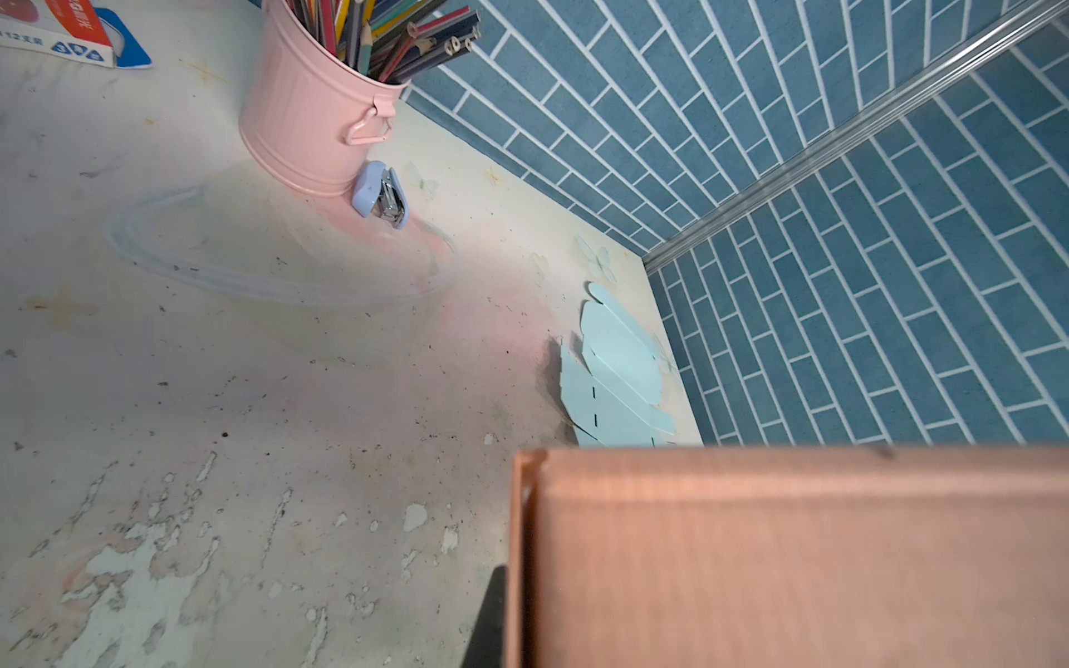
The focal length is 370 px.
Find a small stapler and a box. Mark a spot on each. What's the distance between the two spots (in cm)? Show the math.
Small stapler: at (376, 191), depth ≈ 34.8 cm
Box: at (75, 38), depth ≈ 23.7 cm
Difference across the image ≈ 15.2 cm
Depth difference = 34.8 − 23.7 = 11.1 cm
Straight-line distance = √(difference across the image² + depth difference²) = √(15.2² + 11.1²) = 18.8 cm
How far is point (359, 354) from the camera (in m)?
0.31
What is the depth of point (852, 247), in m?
0.66
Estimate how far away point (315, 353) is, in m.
0.28
